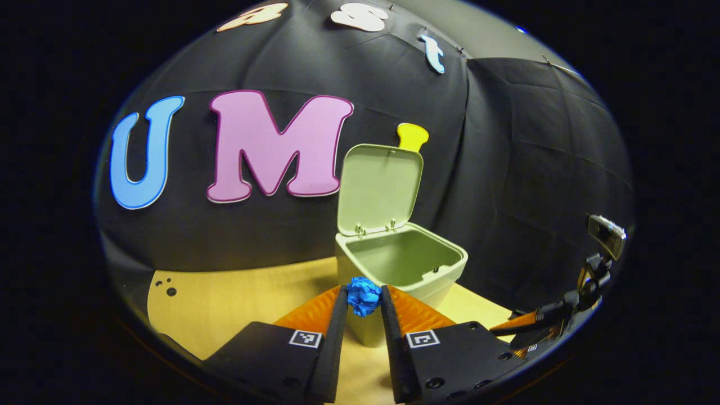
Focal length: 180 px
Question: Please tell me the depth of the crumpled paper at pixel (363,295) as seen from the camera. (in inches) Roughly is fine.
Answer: 5

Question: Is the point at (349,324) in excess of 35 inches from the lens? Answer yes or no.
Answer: No

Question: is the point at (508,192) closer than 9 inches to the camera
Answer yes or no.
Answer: No

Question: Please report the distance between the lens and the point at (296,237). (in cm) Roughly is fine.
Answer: 52

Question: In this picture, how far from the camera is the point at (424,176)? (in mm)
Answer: 642

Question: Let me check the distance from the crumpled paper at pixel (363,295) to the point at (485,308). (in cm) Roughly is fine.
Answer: 55

